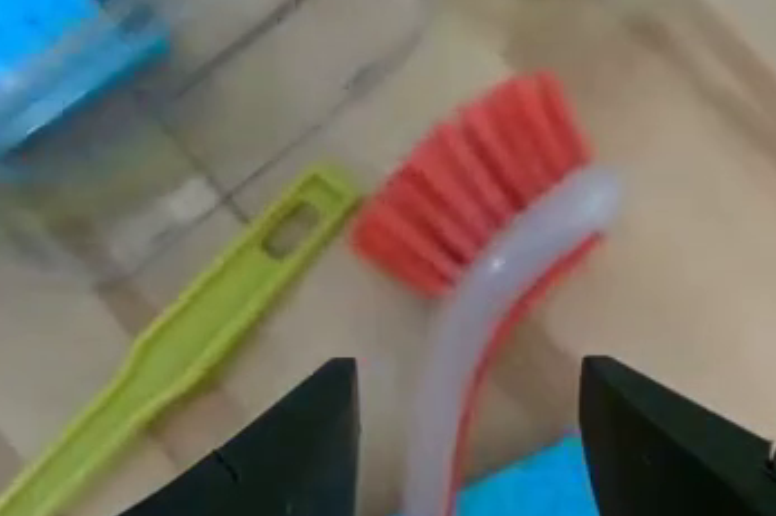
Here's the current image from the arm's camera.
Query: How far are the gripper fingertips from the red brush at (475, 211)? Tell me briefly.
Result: The gap from the gripper tips to the red brush at (475, 211) is around 8.9 cm.
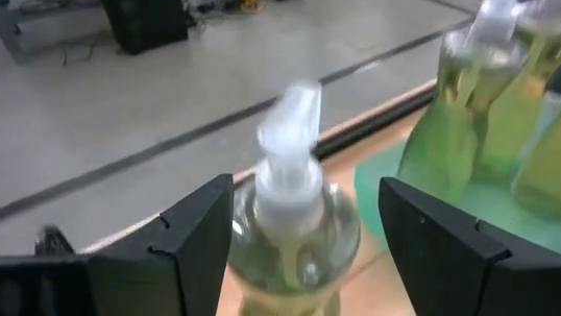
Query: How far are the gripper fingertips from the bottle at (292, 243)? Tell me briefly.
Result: The gap from the gripper tips to the bottle at (292, 243) is around 2.9 cm.
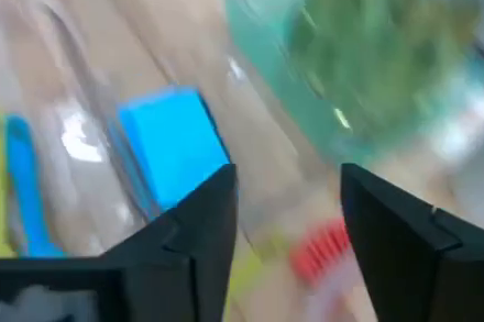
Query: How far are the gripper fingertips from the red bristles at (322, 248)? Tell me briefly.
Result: The gap from the gripper tips to the red bristles at (322, 248) is around 23.3 cm.
